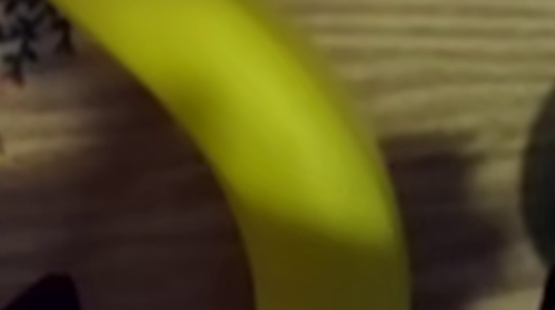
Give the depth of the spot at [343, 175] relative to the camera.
Somewhere near 14.0 centimeters.
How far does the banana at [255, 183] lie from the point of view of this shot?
Maybe 14.1 centimeters.
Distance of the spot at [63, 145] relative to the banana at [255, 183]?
approx 5.7 centimeters
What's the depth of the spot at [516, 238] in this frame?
I'd say 19.0 centimeters.
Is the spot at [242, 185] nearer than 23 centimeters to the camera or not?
Yes
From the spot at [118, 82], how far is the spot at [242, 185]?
Close to 4.8 centimeters.
